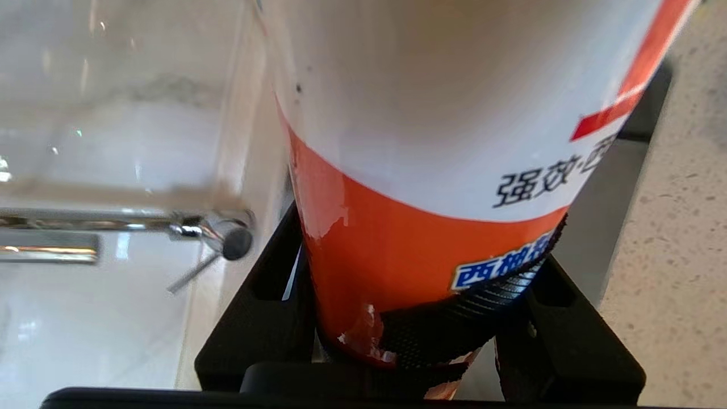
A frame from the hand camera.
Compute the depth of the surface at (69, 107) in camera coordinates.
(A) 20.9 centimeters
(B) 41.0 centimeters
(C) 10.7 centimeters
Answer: B
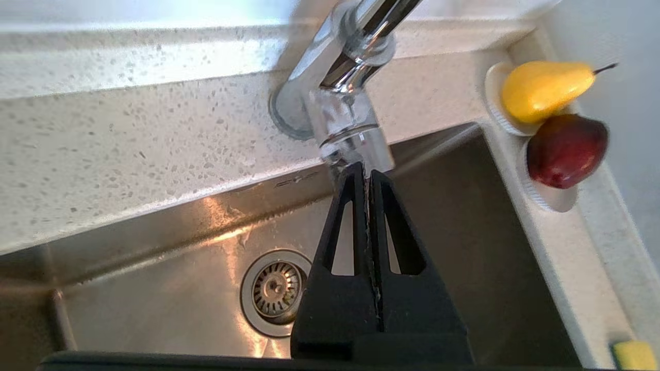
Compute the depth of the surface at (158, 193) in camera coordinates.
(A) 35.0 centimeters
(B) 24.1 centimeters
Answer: B
